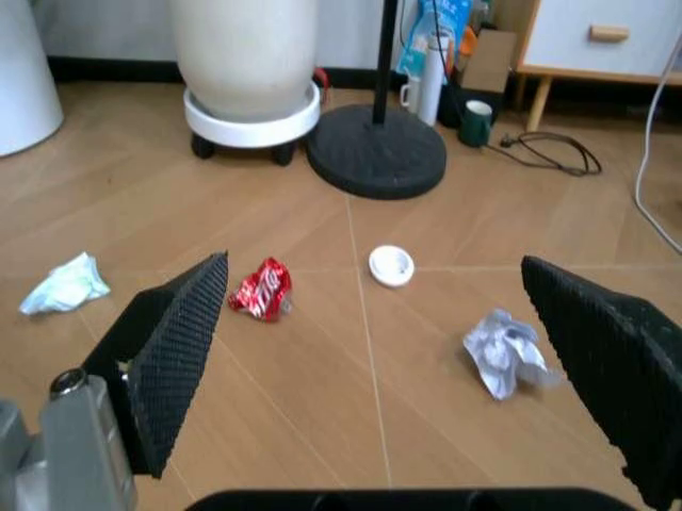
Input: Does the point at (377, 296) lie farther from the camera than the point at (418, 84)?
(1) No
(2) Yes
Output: (1)
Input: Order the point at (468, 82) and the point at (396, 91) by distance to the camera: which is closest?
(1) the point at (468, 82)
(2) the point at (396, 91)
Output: (1)
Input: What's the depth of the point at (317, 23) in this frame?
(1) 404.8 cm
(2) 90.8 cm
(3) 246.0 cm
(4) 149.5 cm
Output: (2)
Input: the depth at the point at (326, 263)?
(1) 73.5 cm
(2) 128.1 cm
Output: (1)
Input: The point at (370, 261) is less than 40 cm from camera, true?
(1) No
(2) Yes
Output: (1)
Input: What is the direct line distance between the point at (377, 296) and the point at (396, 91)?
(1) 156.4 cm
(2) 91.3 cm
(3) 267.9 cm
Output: (2)
